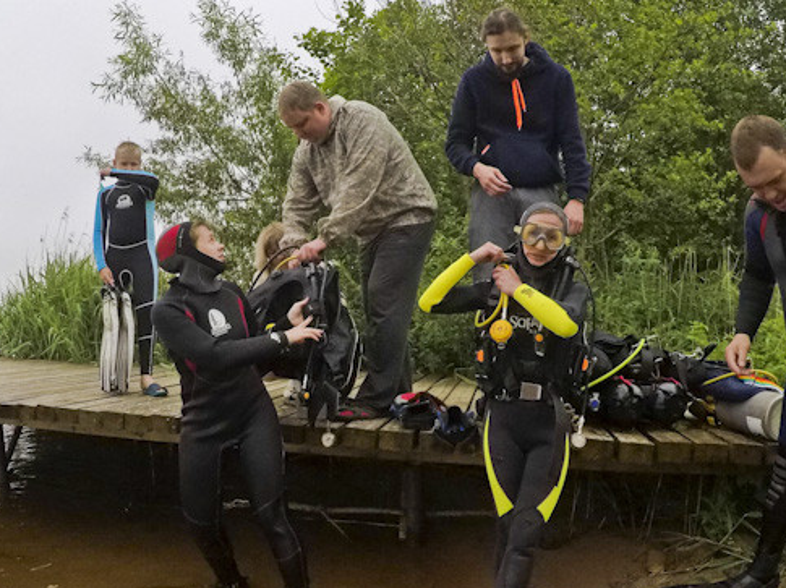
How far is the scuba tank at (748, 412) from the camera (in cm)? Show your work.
Edges: (714, 411), (781, 411)
Physical size ≈ 34.2 cm
Apparent size = 781 − 714 = 67 px
Focal length ≈ 750 px
Depth = focal length × physical size ÷ apparent size = 750 × 34.2 ÷ 67 = 382.8 cm
